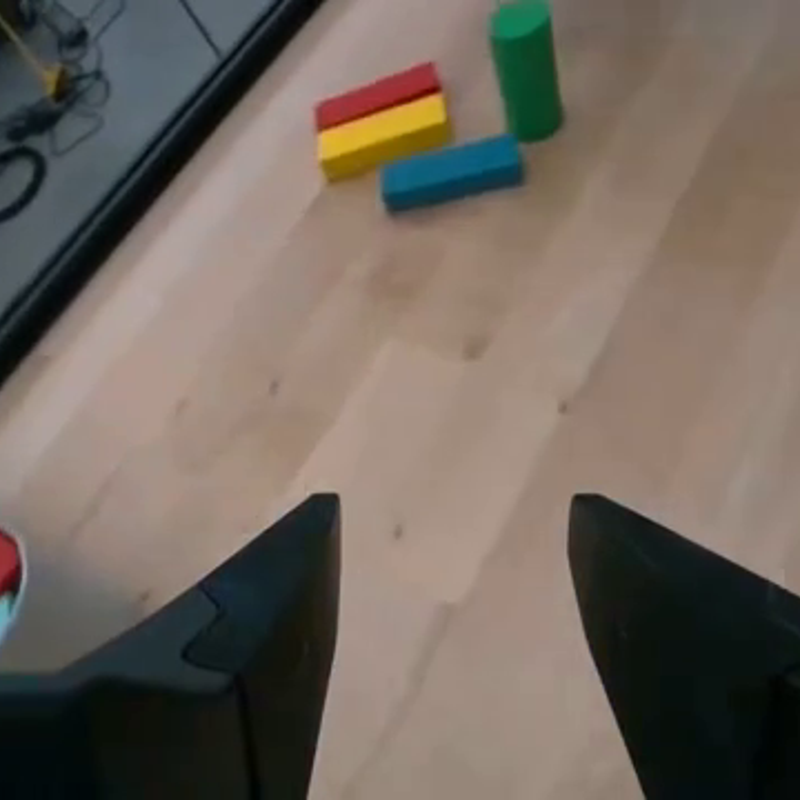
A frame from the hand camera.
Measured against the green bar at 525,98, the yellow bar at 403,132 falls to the left in the image.
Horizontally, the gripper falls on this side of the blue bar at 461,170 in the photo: left
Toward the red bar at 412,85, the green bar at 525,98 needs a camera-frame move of 54 mm to the left, 29 mm up and 51 mm forward.
